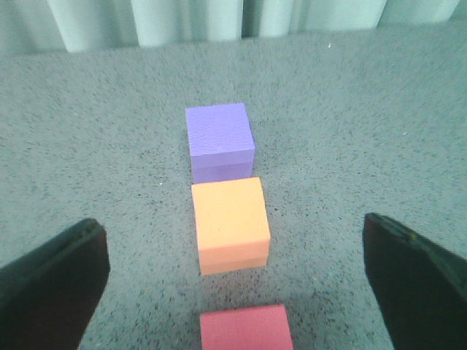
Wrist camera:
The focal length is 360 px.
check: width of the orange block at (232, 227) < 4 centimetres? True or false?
false

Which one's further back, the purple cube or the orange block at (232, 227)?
purple cube

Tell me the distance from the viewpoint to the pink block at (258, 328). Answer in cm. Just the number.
24.0

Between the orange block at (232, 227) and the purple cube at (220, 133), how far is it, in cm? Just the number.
9.9

